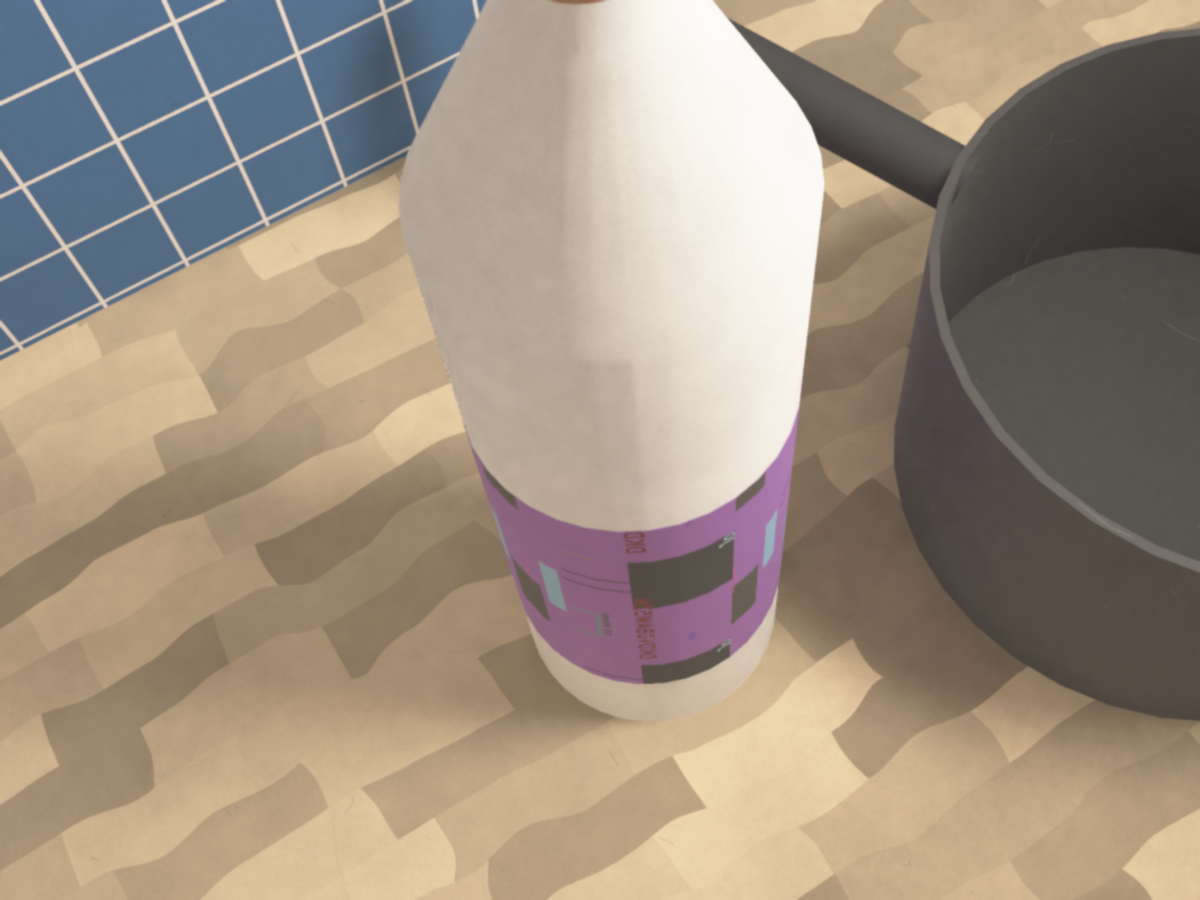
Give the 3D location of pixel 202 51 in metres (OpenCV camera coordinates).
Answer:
(-0.144, -0.144, 0.493)

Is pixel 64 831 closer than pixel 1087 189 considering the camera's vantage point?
Yes

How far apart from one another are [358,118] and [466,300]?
32.2 centimetres

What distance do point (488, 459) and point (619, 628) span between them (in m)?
0.082

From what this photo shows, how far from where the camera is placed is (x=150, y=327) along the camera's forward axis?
55.9 cm

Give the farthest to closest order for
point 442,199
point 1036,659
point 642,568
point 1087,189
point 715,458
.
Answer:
point 1087,189 > point 1036,659 > point 642,568 > point 715,458 > point 442,199

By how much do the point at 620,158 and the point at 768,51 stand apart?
0.217 metres

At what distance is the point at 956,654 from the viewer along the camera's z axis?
1.540 feet

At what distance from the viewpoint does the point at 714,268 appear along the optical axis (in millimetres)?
256

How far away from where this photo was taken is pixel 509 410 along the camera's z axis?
0.956 feet

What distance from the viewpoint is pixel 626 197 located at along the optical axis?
0.797 feet

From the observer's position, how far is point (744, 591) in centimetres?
39.3

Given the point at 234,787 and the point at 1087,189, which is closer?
the point at 234,787

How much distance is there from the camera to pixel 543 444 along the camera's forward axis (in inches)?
11.73

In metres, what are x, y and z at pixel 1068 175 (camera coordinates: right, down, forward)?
(0.170, -0.099, 0.494)

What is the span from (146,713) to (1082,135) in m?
0.385

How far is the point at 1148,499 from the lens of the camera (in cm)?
48.7

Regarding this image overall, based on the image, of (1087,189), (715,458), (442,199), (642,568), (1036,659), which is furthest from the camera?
(1087,189)

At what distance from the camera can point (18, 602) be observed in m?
0.504

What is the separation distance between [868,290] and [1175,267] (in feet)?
0.389

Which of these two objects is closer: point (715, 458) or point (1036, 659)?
point (715, 458)

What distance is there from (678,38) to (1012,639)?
0.290m

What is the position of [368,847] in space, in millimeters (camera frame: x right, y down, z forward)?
(-77, 132, 452)
